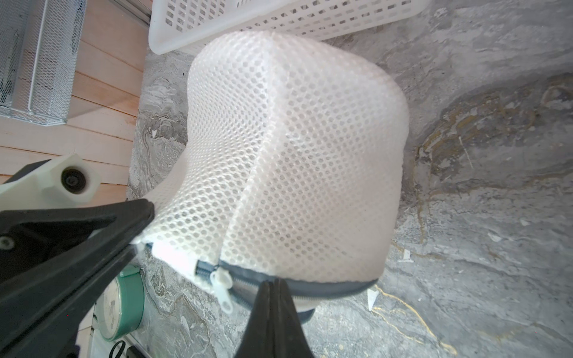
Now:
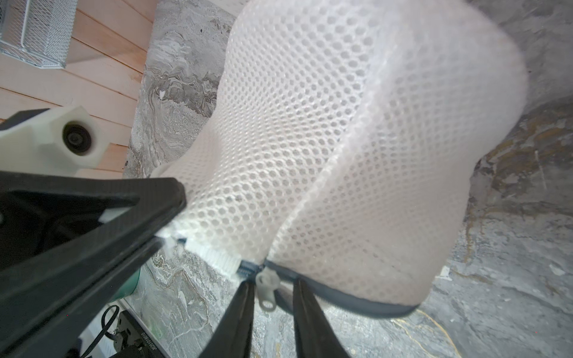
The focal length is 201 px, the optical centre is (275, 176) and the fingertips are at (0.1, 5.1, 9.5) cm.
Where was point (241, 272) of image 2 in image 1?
[200, 273]
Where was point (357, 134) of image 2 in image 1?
[269, 139]
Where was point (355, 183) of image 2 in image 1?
[281, 177]
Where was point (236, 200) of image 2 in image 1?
[189, 208]
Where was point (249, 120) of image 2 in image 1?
[206, 146]
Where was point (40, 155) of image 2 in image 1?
[43, 196]
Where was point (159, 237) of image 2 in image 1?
[132, 245]
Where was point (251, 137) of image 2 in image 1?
[207, 159]
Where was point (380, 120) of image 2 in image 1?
[281, 126]
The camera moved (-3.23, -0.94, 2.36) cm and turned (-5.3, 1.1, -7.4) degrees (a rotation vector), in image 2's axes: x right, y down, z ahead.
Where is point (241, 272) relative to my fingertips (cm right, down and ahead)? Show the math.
Same point in image 1: (200, 273)
Lens distortion: small
Corrected for the turn = (200, 273) rotated by (5.3, -1.1, 7.4) degrees = (188, 241)
Parallax in x = 188 - 241 = -53 px
Pixels from centre = 188 - 275 = -87 px
Depth = (focal length * move right - pixels from centre * move ahead) / parallax = (201 * (-3.23) - (-87) * 2.36) / (-53) = (-649.23 - (-205.32)) / (-53) = -443.91 / (-53) = 8.4 cm
Right of the camera: about -1.4 cm
Down from the camera: about 3.7 cm
From the fingertips = (right, down, depth) - fingertips = (-1.4, 3.7, 8.4) - (0.1, 5.1, 9.5) = (-1.5, -1.4, -1.1) cm
Between the fingers? maybe
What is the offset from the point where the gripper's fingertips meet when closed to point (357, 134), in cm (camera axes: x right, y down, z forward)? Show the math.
Same point in image 1: (269, 139)
Lens distortion: small
Corrected for the turn = (269, 139) rotated by (5.3, -1.1, 7.4) degrees = (271, 119)
Parallax in x = 271 - 357 = -86 px
Pixels from centre = 271 - 275 = -4 px
Depth = (focal length * move right - pixels from centre * move ahead) / parallax = (201 * (-3.23) - (-4) * 2.36) / (-86) = (-649.23 - (-9.44)) / (-86) = -639.79 / (-86) = 7.4 cm
Right of the camera = (x - centre x) * depth / focal length = (357 - 275) * 7.4 / 201 = 3.0 cm
Down from the camera = (y - centre y) * depth / focal length = (134 - 176) * 7.4 / 201 = -1.5 cm
From the fingertips = (right, down, depth) - fingertips = (3.0, -1.5, 7.4) - (0.1, 5.1, 9.5) = (2.9, -6.6, -2.1) cm
Between the fingers? no
